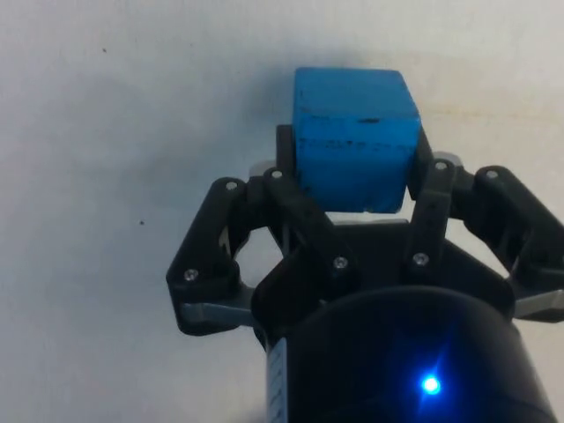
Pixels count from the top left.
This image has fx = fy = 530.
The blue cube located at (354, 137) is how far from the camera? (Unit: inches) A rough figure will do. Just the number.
8

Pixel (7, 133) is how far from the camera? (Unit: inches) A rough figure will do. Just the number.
12

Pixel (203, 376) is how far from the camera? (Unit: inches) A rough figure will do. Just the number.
18

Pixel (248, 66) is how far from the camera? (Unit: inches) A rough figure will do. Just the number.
11

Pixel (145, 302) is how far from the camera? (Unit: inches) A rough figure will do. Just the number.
16

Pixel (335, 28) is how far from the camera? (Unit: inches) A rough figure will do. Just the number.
11

